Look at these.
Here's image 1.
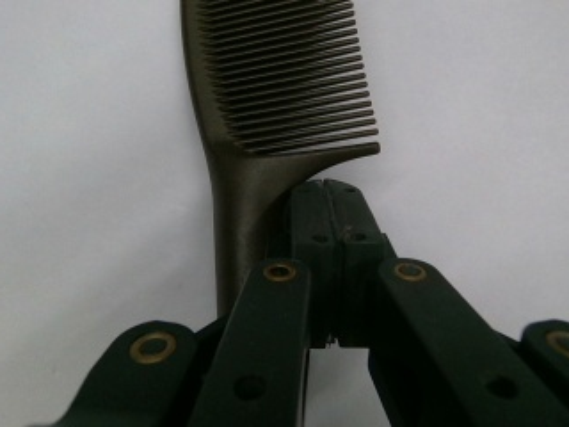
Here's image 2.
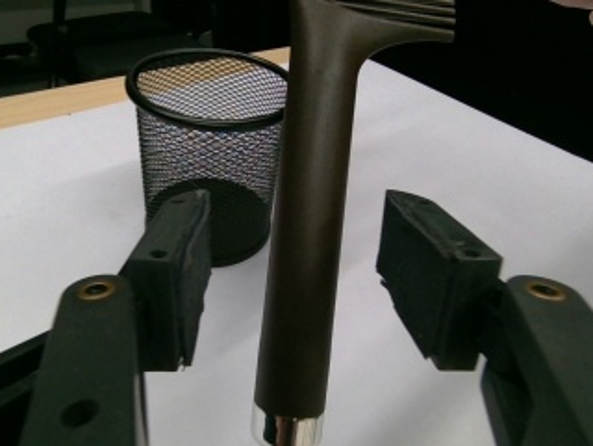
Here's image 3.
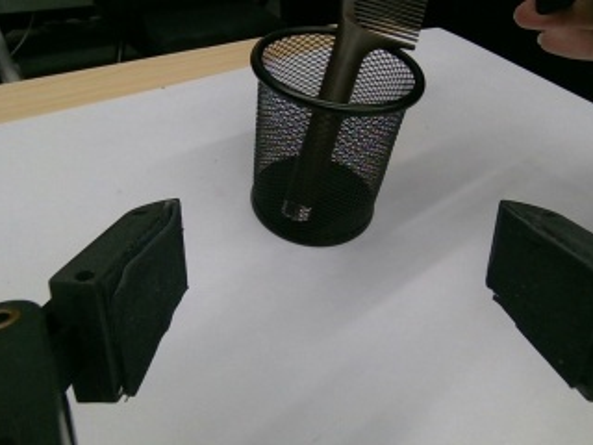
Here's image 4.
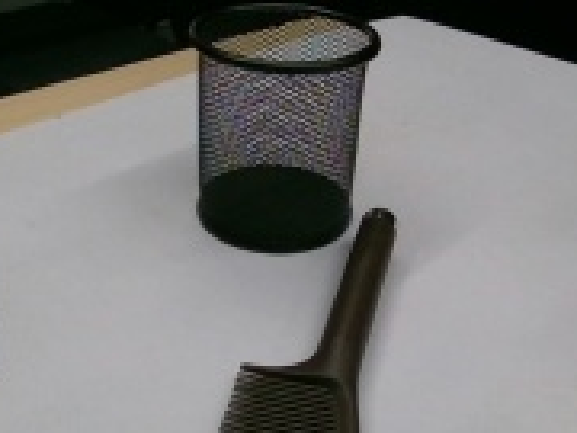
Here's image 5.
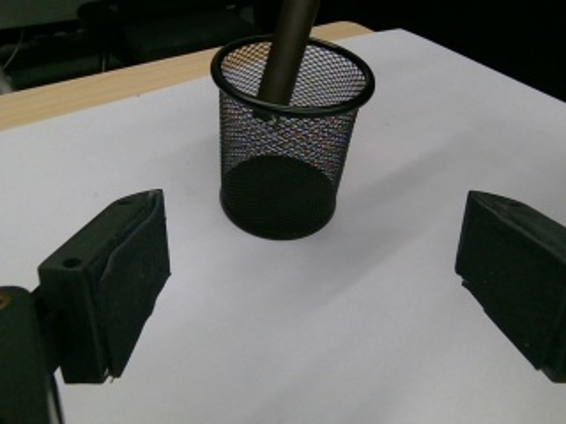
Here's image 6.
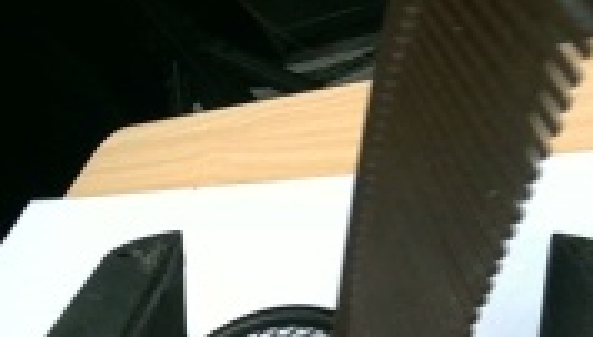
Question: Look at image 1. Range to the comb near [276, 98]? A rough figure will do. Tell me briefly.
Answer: That's 4 inches.

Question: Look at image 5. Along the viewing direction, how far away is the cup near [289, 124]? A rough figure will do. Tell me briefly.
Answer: The cup near [289, 124] sits about 8 inches away.

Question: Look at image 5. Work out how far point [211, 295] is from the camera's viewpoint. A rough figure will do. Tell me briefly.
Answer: Around 9 inches.

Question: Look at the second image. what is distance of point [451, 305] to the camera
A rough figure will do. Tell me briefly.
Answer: About 3 inches.

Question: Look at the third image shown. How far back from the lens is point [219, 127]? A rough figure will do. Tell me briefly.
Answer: That's 13 inches.

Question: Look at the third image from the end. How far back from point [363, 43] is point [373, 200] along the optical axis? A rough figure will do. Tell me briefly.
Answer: Roughly 2 inches.

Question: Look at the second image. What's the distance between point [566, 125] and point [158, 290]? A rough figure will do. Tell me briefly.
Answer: It's about 29 inches.

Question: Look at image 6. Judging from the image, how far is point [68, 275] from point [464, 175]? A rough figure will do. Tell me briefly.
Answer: Approximately 16 inches.

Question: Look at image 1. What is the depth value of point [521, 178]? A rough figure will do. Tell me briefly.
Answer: Close to 5 inches.

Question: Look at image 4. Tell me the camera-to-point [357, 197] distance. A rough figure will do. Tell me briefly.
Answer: Estimated at 16 inches.

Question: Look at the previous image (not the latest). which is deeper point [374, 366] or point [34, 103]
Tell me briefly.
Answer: Point [34, 103] lies farther out.

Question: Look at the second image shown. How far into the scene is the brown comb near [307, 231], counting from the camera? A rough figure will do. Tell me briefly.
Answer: The depth is 4 inches.

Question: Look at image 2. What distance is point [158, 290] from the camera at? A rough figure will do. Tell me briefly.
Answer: 3 inches.

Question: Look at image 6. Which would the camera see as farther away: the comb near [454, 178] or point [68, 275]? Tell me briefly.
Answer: That would be point [68, 275].

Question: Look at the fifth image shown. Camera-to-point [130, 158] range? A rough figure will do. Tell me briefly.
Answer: Looks like 12 inches.

